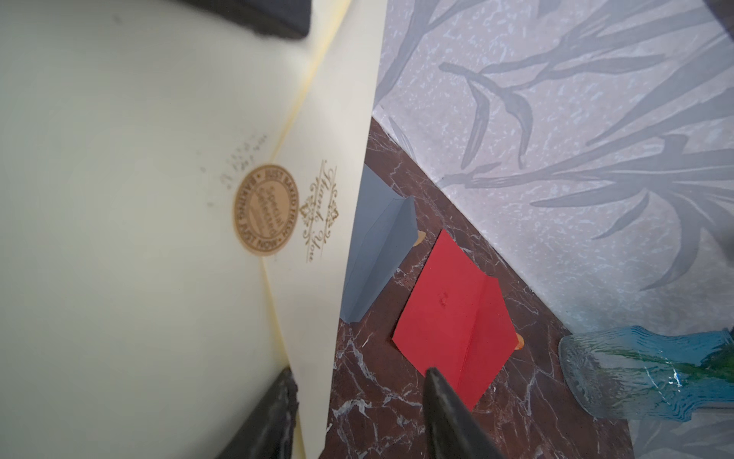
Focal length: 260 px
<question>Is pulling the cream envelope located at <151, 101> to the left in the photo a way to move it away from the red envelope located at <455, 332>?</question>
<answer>Yes.</answer>
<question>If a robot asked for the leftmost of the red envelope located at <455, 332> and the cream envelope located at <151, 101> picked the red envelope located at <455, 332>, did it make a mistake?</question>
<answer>Yes.</answer>
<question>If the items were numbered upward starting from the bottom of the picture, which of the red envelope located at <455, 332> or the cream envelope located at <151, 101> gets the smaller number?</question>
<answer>The red envelope.</answer>
